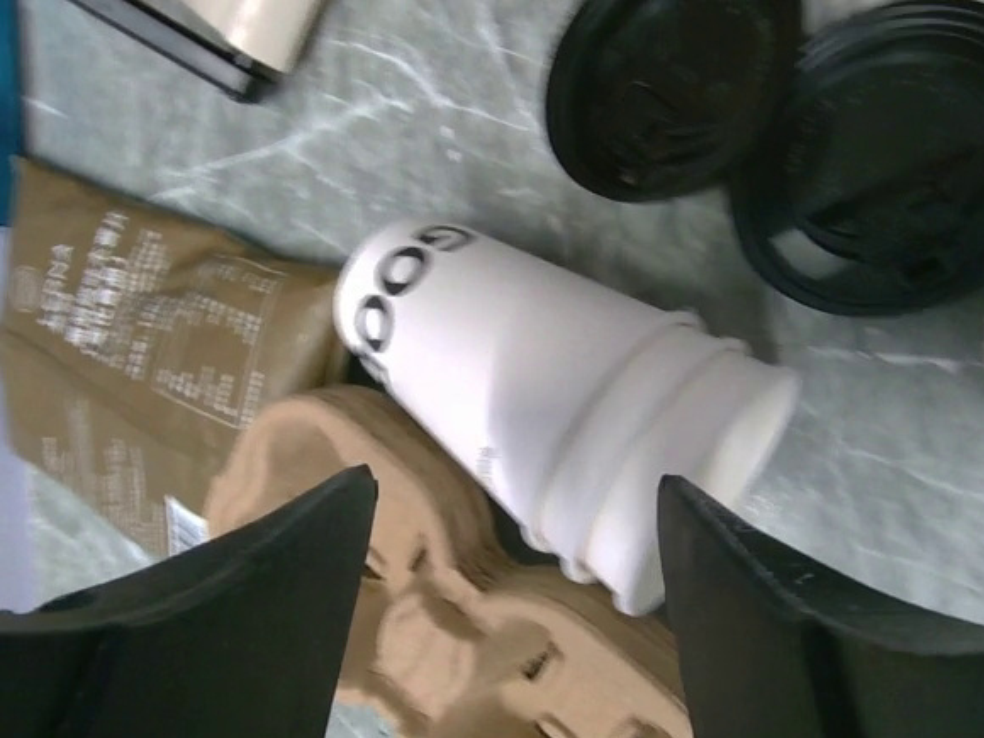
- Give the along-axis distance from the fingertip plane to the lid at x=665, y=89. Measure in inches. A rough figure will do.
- I'd say 6 in.
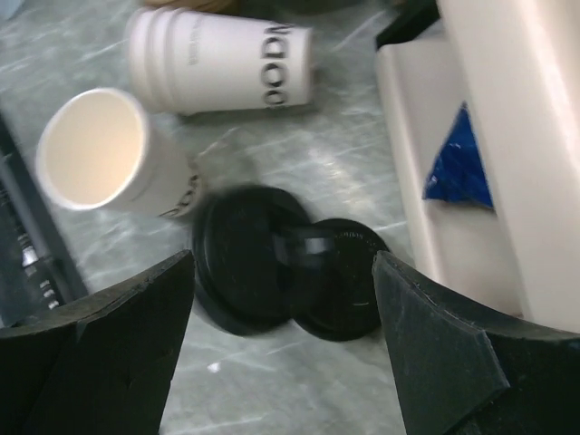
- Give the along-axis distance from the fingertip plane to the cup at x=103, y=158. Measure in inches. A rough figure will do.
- I'd say 4 in.
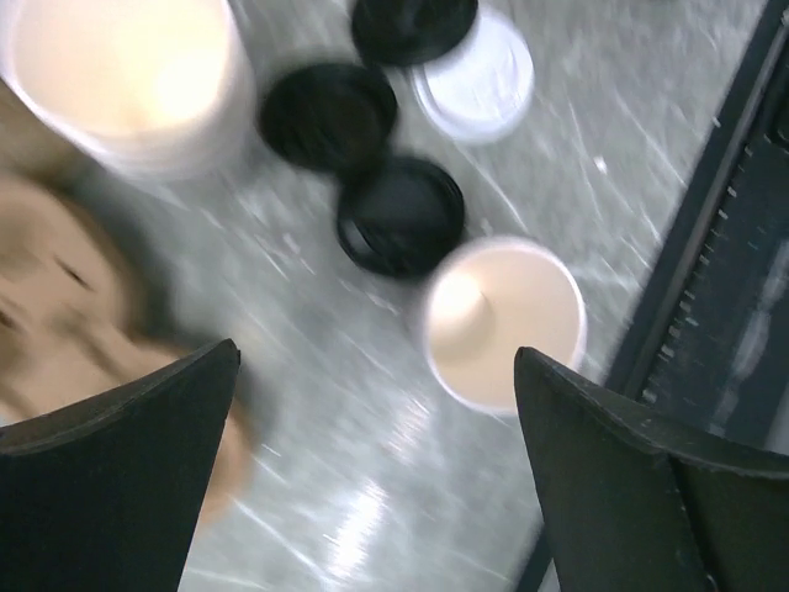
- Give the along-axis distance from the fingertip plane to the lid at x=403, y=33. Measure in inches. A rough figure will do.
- I'd say 10 in.
